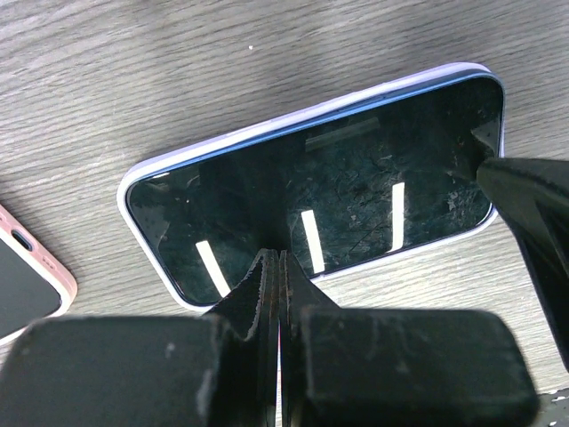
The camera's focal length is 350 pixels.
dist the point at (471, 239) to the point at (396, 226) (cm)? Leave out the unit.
4.9
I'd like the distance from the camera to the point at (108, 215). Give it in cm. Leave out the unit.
14.9
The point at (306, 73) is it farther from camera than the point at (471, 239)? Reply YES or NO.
NO
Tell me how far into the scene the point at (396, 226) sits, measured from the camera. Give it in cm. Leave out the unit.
15.2
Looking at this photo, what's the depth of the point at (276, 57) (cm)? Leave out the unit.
12.7
